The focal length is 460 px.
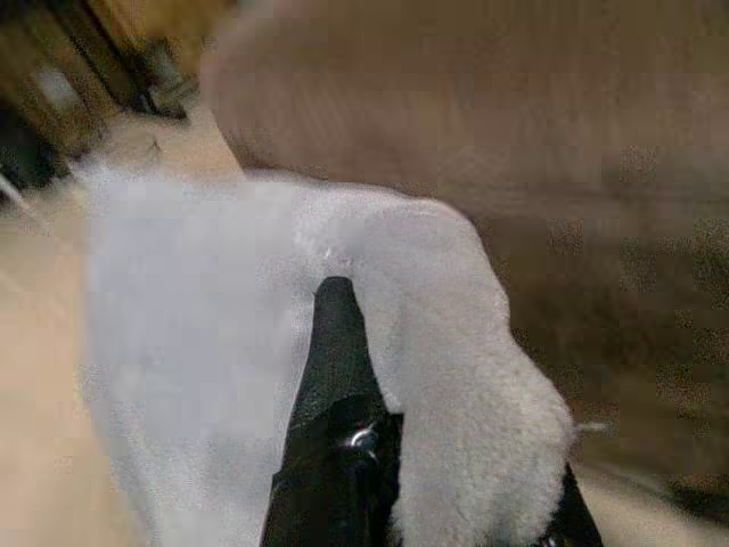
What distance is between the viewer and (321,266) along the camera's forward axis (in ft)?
0.35

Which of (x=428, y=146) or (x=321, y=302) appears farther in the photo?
(x=428, y=146)

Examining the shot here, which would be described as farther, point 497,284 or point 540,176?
point 540,176

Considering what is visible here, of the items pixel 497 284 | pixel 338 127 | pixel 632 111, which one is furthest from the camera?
pixel 338 127

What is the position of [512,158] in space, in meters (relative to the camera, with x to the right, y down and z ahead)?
(0.060, -0.046, 0.190)

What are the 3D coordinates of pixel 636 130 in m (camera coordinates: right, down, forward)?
(0.093, -0.049, 0.160)

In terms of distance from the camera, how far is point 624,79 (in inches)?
6.37

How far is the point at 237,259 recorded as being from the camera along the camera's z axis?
0.13m

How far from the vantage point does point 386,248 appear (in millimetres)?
80

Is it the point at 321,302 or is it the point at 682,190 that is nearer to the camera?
the point at 321,302

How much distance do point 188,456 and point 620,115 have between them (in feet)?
0.57

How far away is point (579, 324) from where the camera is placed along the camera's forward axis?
0.23m

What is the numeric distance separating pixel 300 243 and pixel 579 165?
0.397 ft

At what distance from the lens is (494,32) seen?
0.668 ft

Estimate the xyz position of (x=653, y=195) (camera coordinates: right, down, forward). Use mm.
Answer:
(104, -27, 168)

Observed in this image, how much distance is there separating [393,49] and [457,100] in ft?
0.19

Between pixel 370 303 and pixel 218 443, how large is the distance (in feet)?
0.21

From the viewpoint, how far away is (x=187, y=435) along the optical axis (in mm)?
121

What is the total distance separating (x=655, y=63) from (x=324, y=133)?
15.3cm

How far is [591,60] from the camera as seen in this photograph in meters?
0.17

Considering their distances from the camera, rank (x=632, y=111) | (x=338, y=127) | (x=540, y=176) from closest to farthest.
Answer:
1. (x=632, y=111)
2. (x=540, y=176)
3. (x=338, y=127)

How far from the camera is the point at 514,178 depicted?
19.4 cm

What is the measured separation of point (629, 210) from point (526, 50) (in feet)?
0.25
